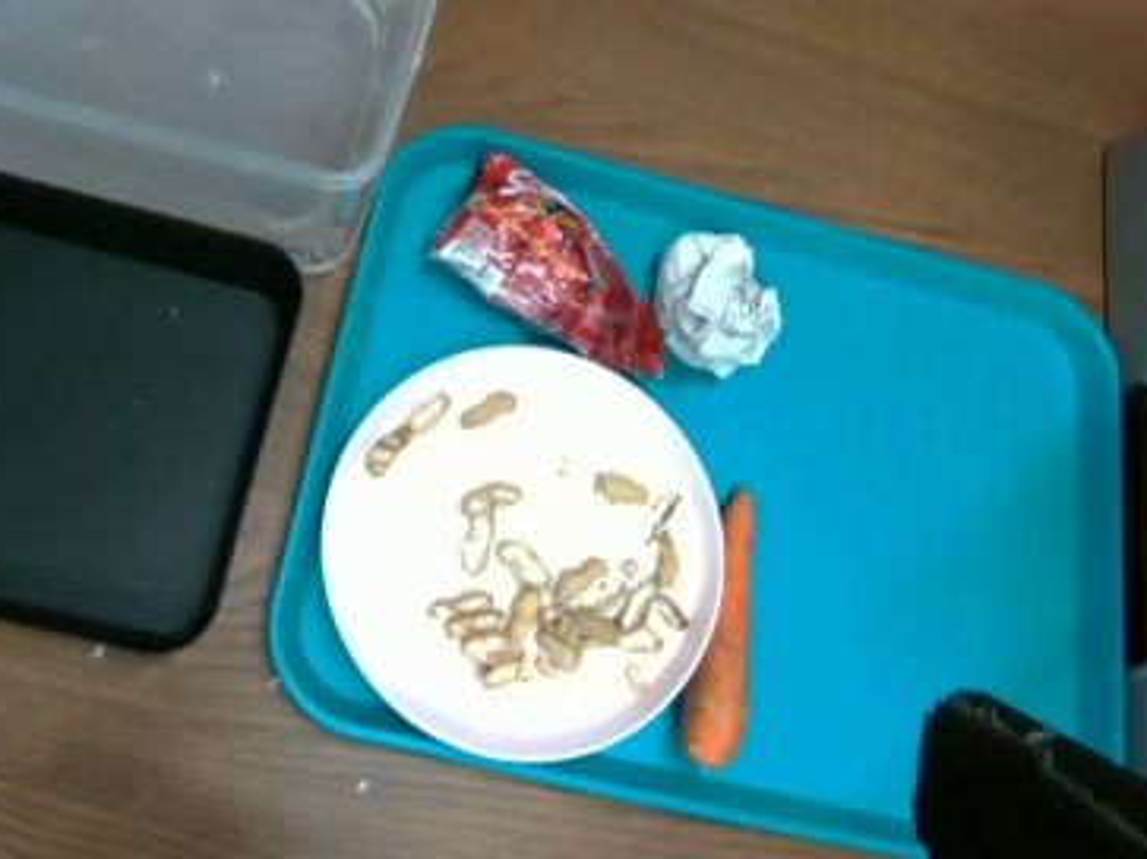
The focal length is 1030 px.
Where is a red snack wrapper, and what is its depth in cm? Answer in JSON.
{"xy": [516, 241], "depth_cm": 50.9}
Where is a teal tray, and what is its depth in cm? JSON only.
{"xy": [917, 427], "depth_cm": 53.7}
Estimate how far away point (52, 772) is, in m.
0.43
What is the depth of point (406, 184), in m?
0.52
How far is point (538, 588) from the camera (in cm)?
46.9
